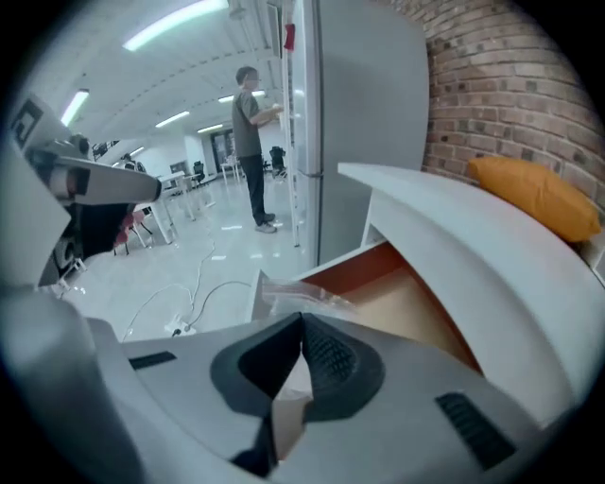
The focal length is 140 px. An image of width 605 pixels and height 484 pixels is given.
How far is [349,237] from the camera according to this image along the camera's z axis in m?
0.67

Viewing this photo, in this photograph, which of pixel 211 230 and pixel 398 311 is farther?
pixel 211 230

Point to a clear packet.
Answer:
(301,298)

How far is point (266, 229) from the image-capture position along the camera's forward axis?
1605 millimetres

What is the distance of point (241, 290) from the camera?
974 millimetres

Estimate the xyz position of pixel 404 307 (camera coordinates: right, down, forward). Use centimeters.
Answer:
(18.7, 12.0, 22.3)

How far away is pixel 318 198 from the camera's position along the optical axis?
0.53 metres

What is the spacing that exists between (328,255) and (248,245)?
98.9cm

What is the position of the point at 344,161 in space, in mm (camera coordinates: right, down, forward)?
(145, -298, 461)

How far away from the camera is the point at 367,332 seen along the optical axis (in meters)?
0.07

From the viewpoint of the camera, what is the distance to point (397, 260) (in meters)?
0.26

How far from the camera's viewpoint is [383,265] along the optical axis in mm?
264

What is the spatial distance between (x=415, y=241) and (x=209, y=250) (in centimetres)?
166.1

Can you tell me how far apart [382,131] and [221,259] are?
57.91 inches

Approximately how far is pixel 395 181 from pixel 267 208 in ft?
7.38

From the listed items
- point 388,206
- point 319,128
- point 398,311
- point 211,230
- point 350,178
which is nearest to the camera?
point 388,206

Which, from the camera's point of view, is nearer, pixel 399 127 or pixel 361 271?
pixel 361 271

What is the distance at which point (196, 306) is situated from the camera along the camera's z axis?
835 mm
